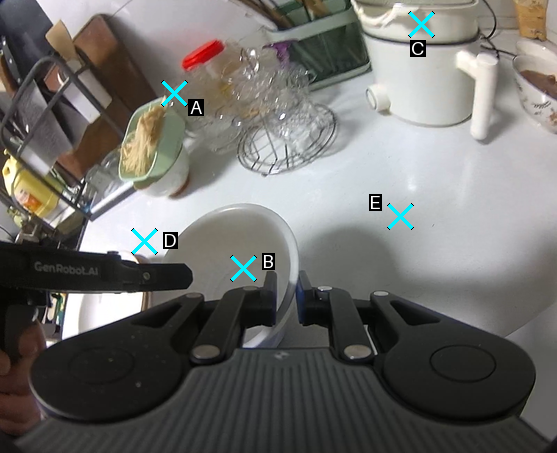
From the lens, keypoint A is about 35 cm away.
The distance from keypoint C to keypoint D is 52 cm.
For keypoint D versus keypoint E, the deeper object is keypoint D.
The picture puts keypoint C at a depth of 19 cm.
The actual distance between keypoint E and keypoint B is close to 18 cm.
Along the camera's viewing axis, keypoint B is 19 cm out.
